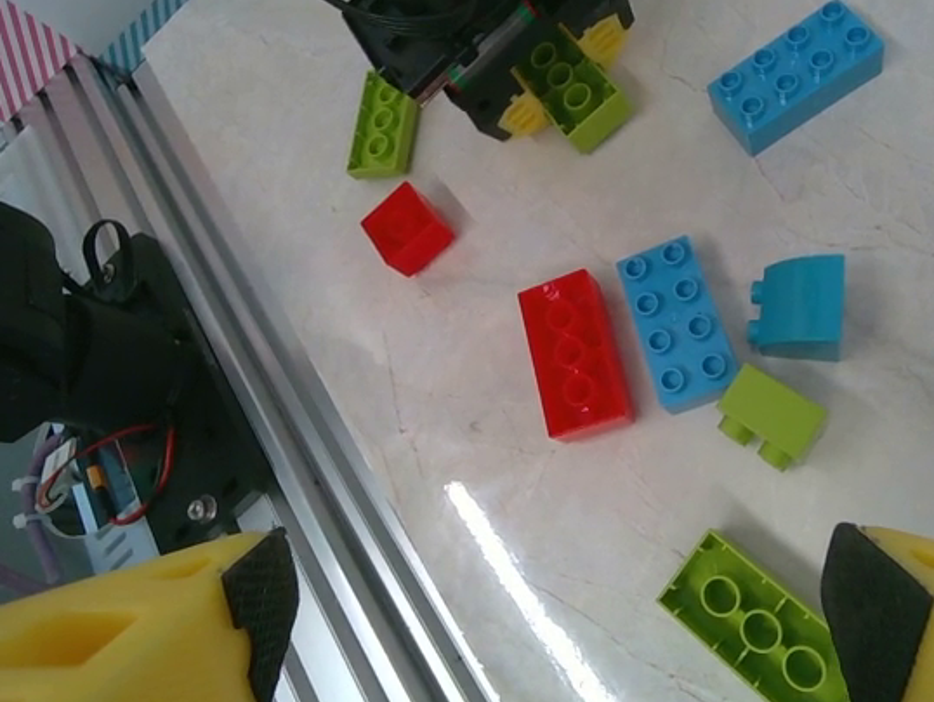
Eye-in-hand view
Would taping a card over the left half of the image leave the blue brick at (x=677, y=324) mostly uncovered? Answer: Yes.
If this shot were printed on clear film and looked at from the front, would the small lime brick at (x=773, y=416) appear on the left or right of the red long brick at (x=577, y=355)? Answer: Right.
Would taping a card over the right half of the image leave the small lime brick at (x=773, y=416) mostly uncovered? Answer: No.
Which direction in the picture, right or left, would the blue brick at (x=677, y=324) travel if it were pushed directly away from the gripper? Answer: Right.
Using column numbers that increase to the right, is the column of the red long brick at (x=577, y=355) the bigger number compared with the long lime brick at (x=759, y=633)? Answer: No.
